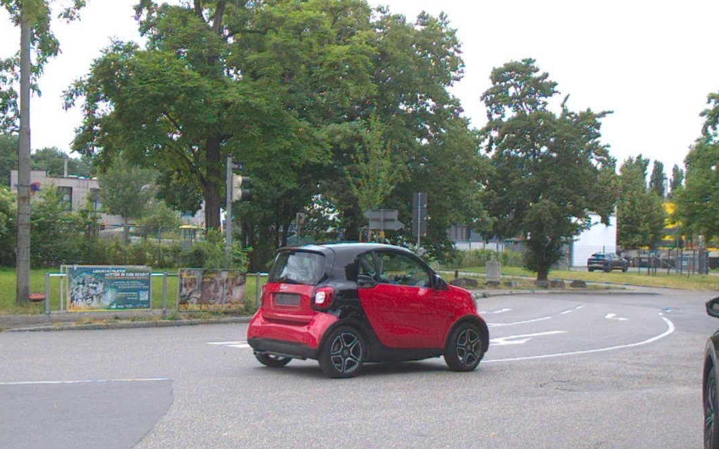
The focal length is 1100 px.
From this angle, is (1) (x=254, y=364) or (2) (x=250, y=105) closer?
(1) (x=254, y=364)

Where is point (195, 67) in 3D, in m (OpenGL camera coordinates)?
(-4.41, 4.02, -29.32)

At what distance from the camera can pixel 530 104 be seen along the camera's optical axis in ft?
209

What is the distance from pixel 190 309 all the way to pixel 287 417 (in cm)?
1456

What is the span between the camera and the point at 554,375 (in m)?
13.5

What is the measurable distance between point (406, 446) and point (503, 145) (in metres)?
55.9

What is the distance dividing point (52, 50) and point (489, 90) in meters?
41.3

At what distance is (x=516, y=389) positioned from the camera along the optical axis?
39.2ft

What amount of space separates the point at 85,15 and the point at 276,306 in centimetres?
1149

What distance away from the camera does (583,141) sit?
211ft

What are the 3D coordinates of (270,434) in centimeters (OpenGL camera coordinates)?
(-71, -159, -871)

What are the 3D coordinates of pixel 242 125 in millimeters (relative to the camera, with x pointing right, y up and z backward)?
(-3367, 2718, -31424)

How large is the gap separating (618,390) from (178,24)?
20.5m

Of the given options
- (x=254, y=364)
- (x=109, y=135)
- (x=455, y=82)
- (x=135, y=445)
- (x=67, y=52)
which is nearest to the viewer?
(x=135, y=445)

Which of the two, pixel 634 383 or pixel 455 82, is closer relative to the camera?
pixel 634 383

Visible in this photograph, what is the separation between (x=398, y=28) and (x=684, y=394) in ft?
131

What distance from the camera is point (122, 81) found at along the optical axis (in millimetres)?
28574

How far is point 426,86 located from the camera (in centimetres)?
4925

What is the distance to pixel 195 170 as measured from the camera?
3165 cm

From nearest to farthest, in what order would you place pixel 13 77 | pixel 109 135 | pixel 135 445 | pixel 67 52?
pixel 135 445 < pixel 67 52 < pixel 13 77 < pixel 109 135

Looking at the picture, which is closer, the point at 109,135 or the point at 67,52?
the point at 67,52

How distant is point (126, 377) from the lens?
40.6 ft

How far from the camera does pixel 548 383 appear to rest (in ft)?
41.7
